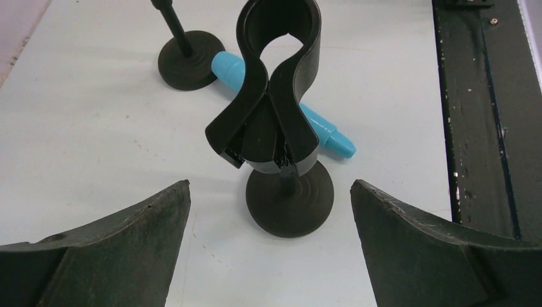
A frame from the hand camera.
1. What's the difference between how far the point at column 167, row 64 is and how far the point at column 317, row 219 is from the camera?
about 4.0 inches
2. which is nearer, the point at column 369, row 97 or the point at column 176, row 210
the point at column 176, row 210
3. Am I right that the point at column 168, row 217 is closer to the camera than the point at column 144, row 85, or not? Return a boolean.
true
4. Please tell me the depth of the point at column 236, row 185 as seen from the camera.
about 14.2 inches
